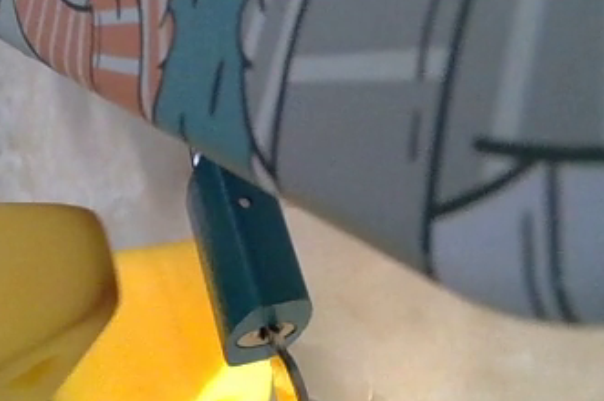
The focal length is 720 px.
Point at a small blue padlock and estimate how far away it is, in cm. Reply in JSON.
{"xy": [252, 268], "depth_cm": 9.3}
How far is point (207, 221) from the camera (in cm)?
9.5
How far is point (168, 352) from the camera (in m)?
0.125
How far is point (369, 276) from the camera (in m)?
0.140
